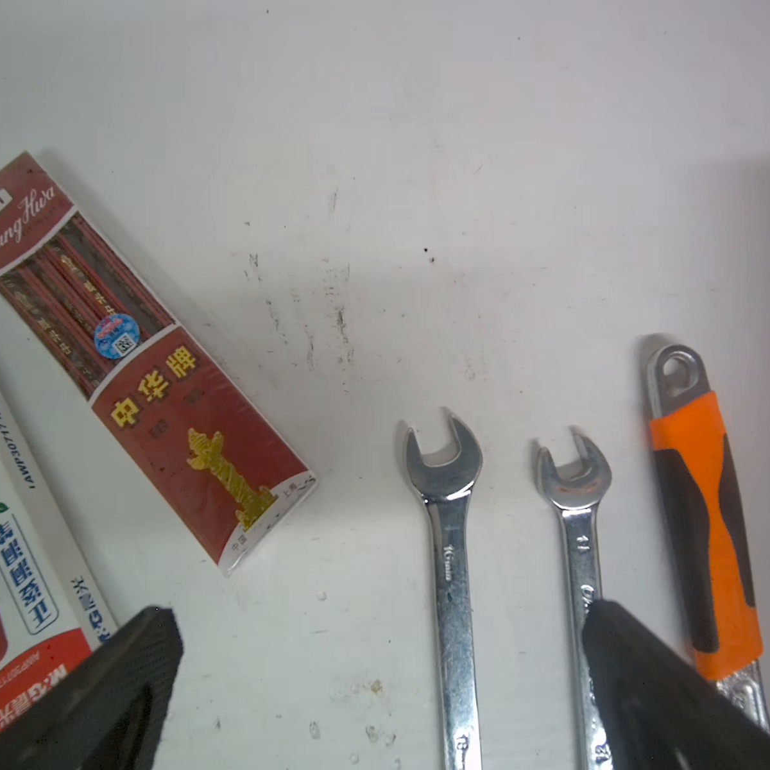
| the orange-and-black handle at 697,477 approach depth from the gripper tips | 7.5cm |
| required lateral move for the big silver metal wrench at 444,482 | Right |
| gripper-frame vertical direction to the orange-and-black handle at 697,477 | Down |
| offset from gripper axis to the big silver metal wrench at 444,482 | Right 2.5cm, then down 3.0cm |
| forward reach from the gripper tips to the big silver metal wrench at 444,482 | 8.2cm |
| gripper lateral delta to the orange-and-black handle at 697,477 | Right 12.4cm |
